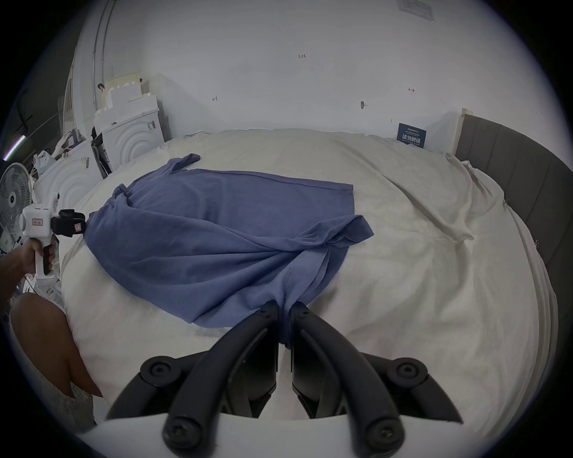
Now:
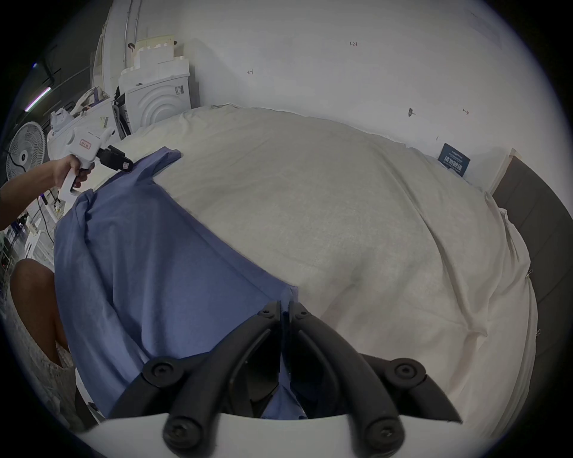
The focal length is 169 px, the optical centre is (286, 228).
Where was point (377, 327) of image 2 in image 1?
[367, 246]
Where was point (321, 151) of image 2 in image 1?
[290, 151]
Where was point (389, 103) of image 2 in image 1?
[342, 102]
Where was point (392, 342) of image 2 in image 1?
[385, 254]
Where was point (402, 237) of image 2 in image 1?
[368, 190]
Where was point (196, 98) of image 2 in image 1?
[167, 132]
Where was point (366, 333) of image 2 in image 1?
[359, 251]
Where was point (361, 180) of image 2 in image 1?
[327, 162]
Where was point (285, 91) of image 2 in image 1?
[249, 111]
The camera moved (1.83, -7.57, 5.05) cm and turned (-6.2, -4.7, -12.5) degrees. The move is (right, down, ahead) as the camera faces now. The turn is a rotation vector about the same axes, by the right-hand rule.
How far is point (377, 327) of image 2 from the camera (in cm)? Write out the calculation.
In image 1: (367, 246)
Lens distortion: too large to triangulate
Estimated depth ~ 13.6 cm
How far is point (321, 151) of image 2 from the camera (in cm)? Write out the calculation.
In image 1: (290, 151)
Lens distortion: too large to triangulate
Estimated depth ~ 37.9 cm
